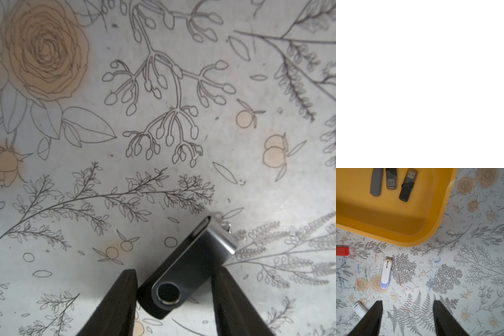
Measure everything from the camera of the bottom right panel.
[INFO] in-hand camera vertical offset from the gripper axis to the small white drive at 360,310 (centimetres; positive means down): 11.2
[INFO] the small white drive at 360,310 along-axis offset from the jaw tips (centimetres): 6.9
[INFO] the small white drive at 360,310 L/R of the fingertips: left
